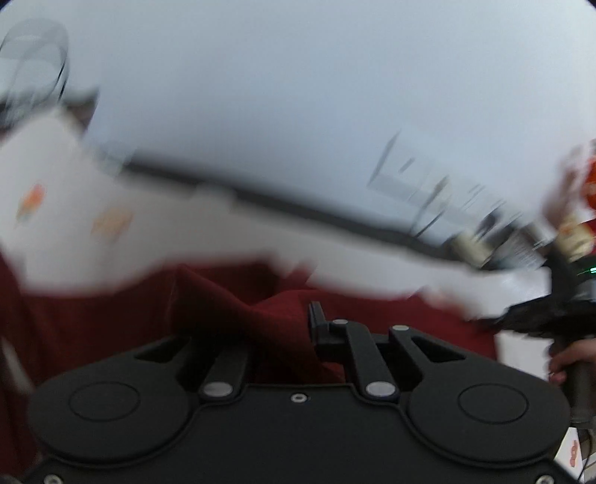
**Question:** Using depth, how far is point column 424, row 95 from point column 483, row 153? No need to be exact.
**Answer:** Looks like 16 cm.

**Question:** For this image, determine the depth of point column 347, row 48. No need to be exact.
**Answer:** I'd estimate 33 cm.

**Question:** Tell me how far into the scene point column 157, row 131 sits, measured from the camera. No need to be exact.
**Answer:** Estimated at 39 cm.

**Question:** Is point column 509, row 325 nearer to the camera than point column 424, row 95, or the other way round?
**Answer:** Point column 509, row 325, I think.

